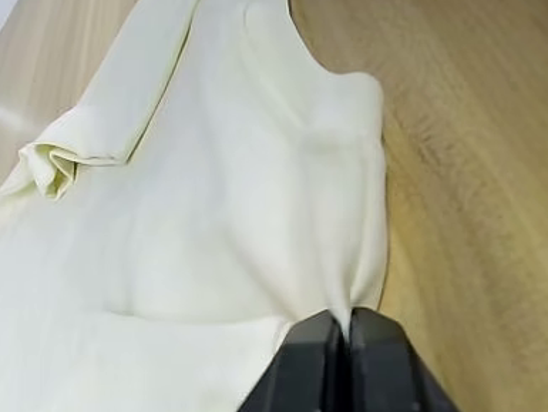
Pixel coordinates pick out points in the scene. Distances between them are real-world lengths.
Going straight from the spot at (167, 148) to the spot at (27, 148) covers 5 in.
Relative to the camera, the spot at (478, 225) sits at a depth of 4 in.
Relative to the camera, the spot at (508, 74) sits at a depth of 5 in.
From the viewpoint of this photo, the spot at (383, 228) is 4 in away.
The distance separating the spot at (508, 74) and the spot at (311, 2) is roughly 4 in.
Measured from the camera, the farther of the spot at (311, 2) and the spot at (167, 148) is the spot at (167, 148).
